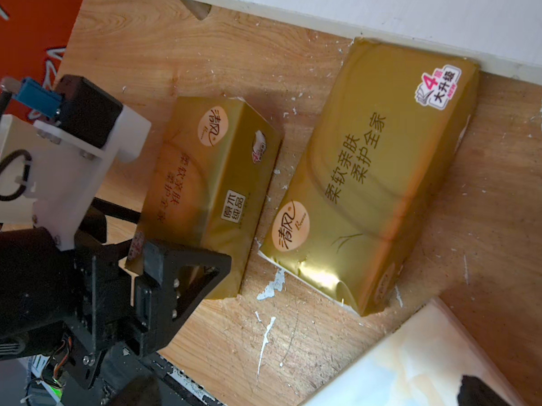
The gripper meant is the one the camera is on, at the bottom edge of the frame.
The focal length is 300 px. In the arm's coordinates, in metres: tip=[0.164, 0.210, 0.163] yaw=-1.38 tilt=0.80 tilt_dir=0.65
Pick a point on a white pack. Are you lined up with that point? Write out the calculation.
White pack: at (379, 403)
Going straight down, the gripper lands at: (381, 350)
Offset right in the picture ≈ -0.002 m
Offset up in the picture ≈ -0.027 m
Picture right, in the arm's axes = (cos(yaw), sin(yaw)) = (cos(-1.38), sin(-1.38)) = (0.190, -0.982)
Picture up, in the arm's axes = (-sin(yaw), cos(yaw)) = (0.982, 0.190)
Move = offset right · picture right + offset up · picture up = -0.002 · (0.190, -0.982) + (-0.027) · (0.982, 0.190) = (-0.027, -0.003) m
Goal = tip + move = (0.164, 0.210) + (-0.027, -0.003) = (0.137, 0.207) m
Length of the move = √((-0.027)² + (-0.003)²) = 0.027 m
Lined up (within 0.02 m)? 0.027 ≥ 0.02, so no
